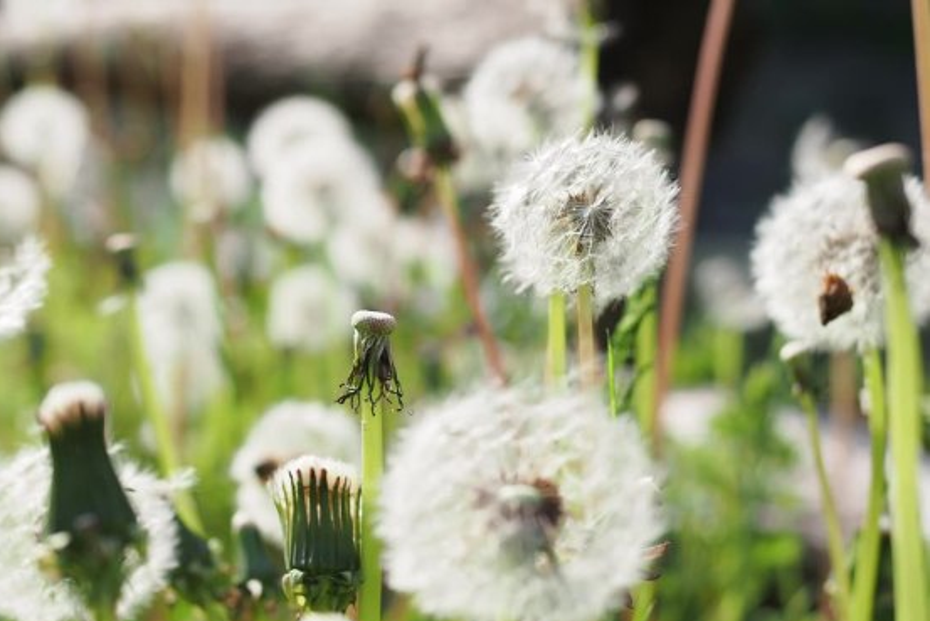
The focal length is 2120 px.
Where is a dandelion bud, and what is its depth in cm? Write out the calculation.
Position in the image: (86, 495)
Edges: (69, 382), (103, 608)
Size in the image = sqrt((103 - 69)^2 + (608 - 382)^2) = 229 px
True size: about 2.9 cm
Distance from the camera = focal length * true size / size in the image = 2120 * 2.9 / 229 = 26.8 cm
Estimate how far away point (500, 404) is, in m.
0.28
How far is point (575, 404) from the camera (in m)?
0.27
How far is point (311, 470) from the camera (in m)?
0.28
